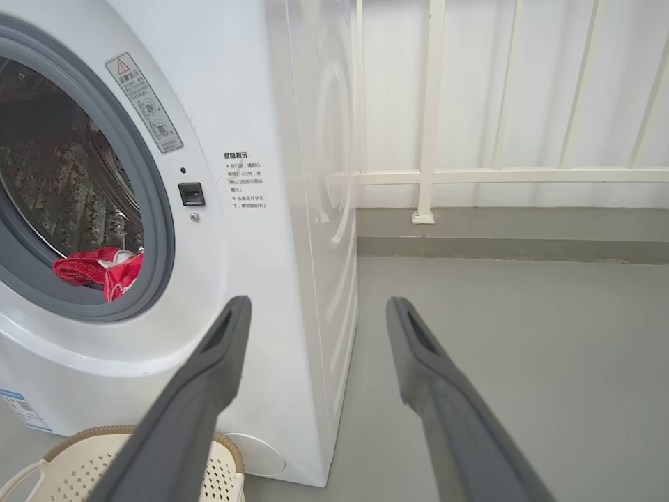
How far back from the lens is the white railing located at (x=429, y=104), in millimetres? Approximately 913 millimetres.
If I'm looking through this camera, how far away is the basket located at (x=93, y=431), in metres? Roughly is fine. Approximately 0.43 metres.
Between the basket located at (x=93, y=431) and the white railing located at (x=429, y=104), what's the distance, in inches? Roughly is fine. Approximately 39 inches.
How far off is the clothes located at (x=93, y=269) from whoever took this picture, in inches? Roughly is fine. Approximately 17 inches.
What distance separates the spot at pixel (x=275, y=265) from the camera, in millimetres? Approximately 296 millimetres.
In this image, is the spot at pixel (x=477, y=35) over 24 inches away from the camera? Yes.
